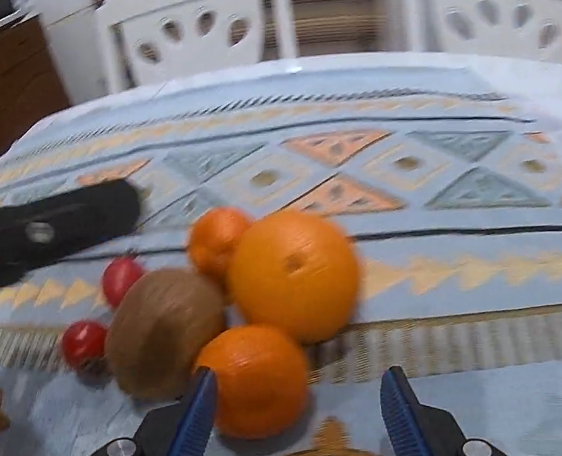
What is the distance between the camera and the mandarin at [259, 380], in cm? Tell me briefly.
In this image, the depth of the mandarin at [259, 380] is roughly 12.8cm.
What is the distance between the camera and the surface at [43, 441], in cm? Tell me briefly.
In this image, the depth of the surface at [43, 441] is roughly 15.1cm.
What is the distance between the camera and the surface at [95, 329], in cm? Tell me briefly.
In this image, the depth of the surface at [95, 329] is roughly 17.4cm.
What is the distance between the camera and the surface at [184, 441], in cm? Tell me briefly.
In this image, the depth of the surface at [184, 441] is roughly 8.0cm.
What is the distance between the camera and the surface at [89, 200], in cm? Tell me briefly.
In this image, the depth of the surface at [89, 200] is roughly 10.3cm.
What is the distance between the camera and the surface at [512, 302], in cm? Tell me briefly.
In this image, the depth of the surface at [512, 302] is roughly 16.8cm.
